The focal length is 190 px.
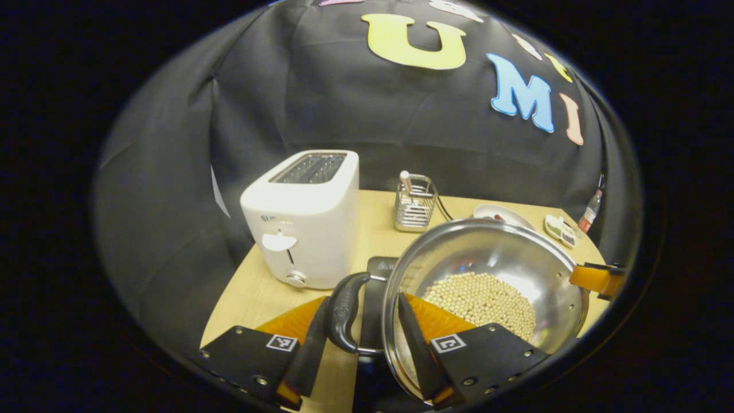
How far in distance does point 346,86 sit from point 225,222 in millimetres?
638

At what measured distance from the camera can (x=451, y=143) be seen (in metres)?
0.48

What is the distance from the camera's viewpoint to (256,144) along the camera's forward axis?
464 mm

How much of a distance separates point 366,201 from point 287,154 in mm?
293

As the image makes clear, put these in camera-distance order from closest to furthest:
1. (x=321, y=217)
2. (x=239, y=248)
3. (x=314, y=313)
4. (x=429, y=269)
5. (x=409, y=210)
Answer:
(x=314, y=313), (x=321, y=217), (x=429, y=269), (x=409, y=210), (x=239, y=248)

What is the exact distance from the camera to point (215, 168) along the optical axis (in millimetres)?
466

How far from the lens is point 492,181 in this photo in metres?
0.55

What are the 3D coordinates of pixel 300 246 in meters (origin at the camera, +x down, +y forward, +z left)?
(0.045, 0.186, 0.072)

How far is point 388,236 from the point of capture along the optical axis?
38.4 cm

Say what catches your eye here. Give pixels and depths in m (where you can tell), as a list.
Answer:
- flat black induction cooktop (378, 270): 0.238 m
- round stainless-steel pot (487, 270): 0.210 m
- white two-slot toaster (304, 221): 0.166 m
- wire-mesh holder (416, 203)

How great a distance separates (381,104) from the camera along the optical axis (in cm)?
42.1

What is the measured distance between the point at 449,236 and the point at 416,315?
128 mm

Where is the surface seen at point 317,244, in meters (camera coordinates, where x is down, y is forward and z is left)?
(0.042, 0.188, 0.052)

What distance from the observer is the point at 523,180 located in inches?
20.84

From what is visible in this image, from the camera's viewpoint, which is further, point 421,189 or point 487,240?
point 421,189

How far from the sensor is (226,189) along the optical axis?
52.7cm

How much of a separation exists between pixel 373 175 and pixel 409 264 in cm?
42.6

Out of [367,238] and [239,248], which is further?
[239,248]
